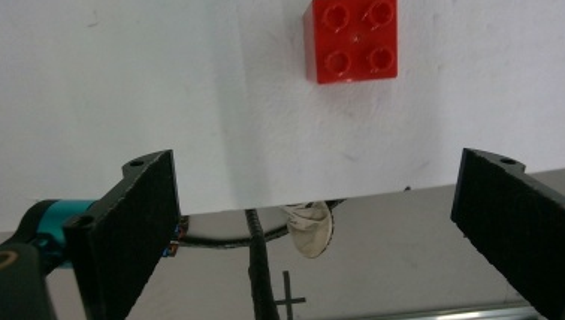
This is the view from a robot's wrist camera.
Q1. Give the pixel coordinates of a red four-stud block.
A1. x=353, y=36

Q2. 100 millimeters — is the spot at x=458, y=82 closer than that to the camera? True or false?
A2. False

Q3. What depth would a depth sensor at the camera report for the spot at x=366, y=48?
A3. 122 millimeters.

